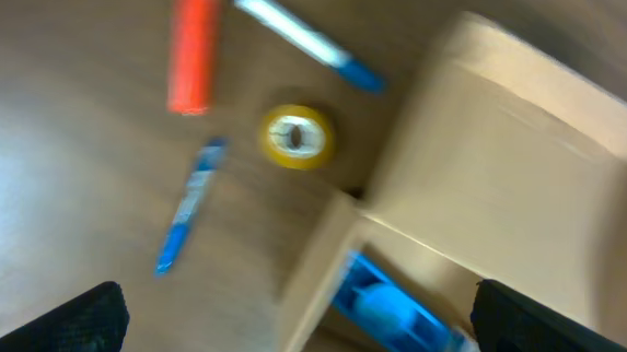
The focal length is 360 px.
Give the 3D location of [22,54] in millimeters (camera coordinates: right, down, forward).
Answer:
(-255, -107, 301)

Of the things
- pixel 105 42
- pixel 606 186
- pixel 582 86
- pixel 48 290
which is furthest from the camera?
pixel 48 290

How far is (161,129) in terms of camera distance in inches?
12.54

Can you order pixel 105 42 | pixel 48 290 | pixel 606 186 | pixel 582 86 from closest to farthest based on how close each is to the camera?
pixel 582 86 → pixel 606 186 → pixel 105 42 → pixel 48 290

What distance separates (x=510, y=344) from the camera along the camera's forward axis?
83mm

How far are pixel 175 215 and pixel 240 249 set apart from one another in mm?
69

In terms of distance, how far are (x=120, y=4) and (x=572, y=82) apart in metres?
0.36

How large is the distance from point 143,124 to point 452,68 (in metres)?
0.26

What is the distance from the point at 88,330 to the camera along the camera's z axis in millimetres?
78

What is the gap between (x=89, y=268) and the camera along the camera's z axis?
0.33 m

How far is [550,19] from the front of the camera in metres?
0.33

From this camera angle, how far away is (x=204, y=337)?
0.35 metres

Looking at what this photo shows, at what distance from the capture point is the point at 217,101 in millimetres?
318

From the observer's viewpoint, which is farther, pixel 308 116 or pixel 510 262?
pixel 308 116

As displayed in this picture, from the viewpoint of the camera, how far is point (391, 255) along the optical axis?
0.35 meters

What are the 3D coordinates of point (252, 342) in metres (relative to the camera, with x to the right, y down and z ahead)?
(-0.062, 0.168, 0.356)

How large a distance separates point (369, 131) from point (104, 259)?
11.00 inches

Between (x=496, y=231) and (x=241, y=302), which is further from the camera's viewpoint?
(x=241, y=302)

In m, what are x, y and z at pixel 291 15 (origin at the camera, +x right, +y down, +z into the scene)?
(-0.019, -0.137, 0.301)

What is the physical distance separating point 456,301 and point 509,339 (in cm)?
31.0

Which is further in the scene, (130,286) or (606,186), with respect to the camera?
(130,286)

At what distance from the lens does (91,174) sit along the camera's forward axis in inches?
12.62

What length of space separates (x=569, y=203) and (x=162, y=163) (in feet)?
1.10
